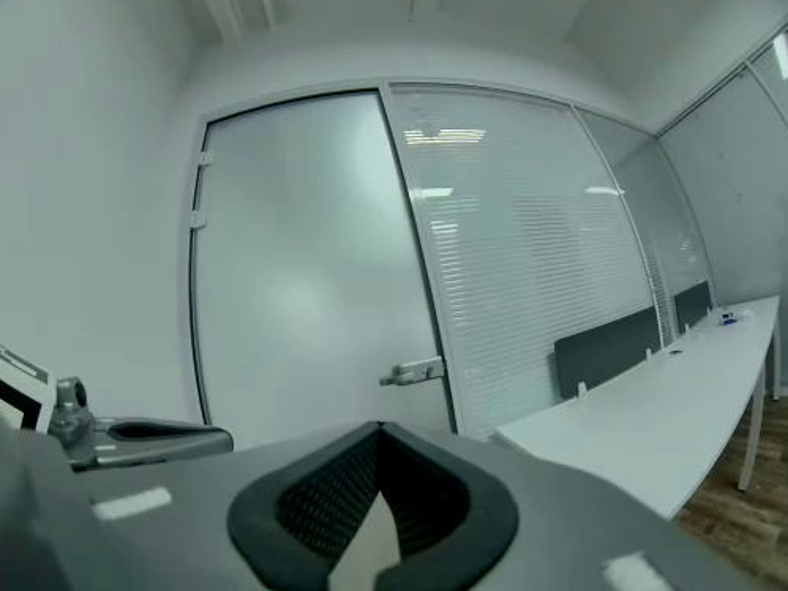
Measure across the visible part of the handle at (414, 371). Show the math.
True size ≈ 19.9 cm
Endpoints: (381, 378), (442, 367)
Size in pixels = √((442 - 381)² + (378 - 367)²) = 62 px
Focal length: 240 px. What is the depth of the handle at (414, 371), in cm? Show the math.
Depth = focal length × true size / size in pixels = 240 × 19.9 / 62 = 77.0 cm
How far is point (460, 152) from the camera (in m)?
0.879
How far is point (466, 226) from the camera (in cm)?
82.9
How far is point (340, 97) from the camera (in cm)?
91.9
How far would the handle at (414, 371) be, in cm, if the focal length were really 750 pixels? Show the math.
Depth = focal length × true size / size in pixels = 750 × 19.9 / 62 = 240.7 cm
